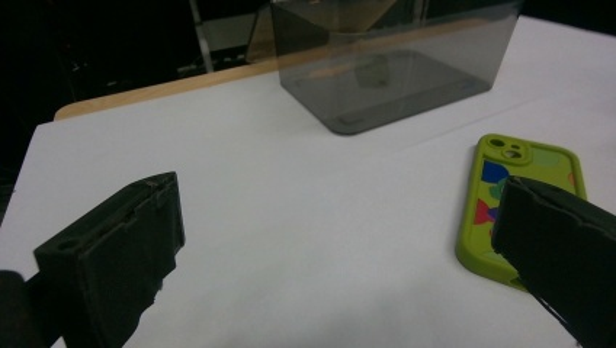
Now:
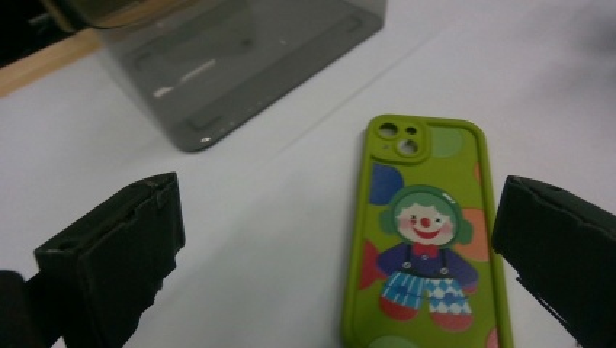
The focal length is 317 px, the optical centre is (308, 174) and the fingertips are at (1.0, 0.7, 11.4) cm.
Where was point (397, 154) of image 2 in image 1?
[504, 157]
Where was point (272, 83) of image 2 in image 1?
[402, 107]
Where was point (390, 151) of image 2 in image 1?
[498, 154]
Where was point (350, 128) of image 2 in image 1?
[464, 142]
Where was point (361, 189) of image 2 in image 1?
[474, 172]
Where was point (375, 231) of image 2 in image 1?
[486, 196]
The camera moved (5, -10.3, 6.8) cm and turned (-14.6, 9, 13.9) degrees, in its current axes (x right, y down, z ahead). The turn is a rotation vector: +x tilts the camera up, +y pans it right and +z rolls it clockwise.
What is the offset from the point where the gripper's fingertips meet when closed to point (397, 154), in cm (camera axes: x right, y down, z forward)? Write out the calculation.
Match in image 1: (504, 157)
Lens distortion: small
With the camera's turn undone = (504, 157) rotated by (14.6, -9, -13.9) degrees = (432, 37)
Shift in y = 37 − 154 = -117 px
Pixels from centre = 37 − 174 = -137 px
Depth = (focal length × move down − pixels from centre × move ahead) / shift = (317 × (-10.3) − (-137) × 6.8) / (-117) = (-3265.1 − (-931.6)) / (-117) = -2333.5 / (-117) = 19.9 cm
Right of the camera = (x − centre x) × depth / focal length = (397 − 308) × 19.9 / 317 = 5.6 cm
Down from the camera = (y − centre y) × depth / focal length = (154 − 174) × 19.9 / 317 = -1.3 cm
From the fingertips = (right, down, depth) − fingertips = (5.6, -1.3, 19.9) − (1.0, 0.7, 11.4) = (4.6, -2.0, 8.5) cm
Between the fingers? no
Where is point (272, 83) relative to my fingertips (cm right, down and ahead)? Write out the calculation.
Match in image 1: (402, 107)
Lens distortion: small
With the camera's turn undone = (402, 107) rotated by (14.6, -9, -13.9) degrees = (327, 3)
Shift in y = 3 − 83 = -80 px
Pixels from centre = 3 − 174 = -171 px
Depth = (focal length × move down − pixels from centre × move ahead) / shift = (317 × (-10.3) − (-171) × 6.8) / (-80) = (-3265.1 − (-1162.8)) / (-80) = -2102.3 / (-80) = 26.3 cm
Right of the camera = (x − centre x) × depth / focal length = (272 − 308) × 26.3 / 317 = -3.0 cm
Down from the camera = (y − centre y) × depth / focal length = (83 − 174) × 26.3 / 317 = -7.5 cm
From the fingertips = (right, down, depth) − fingertips = (-3.0, -7.5, 26.3) − (1.0, 0.7, 11.4) = (-4.0, -8.2, 14.9) cm
Between the fingers? no
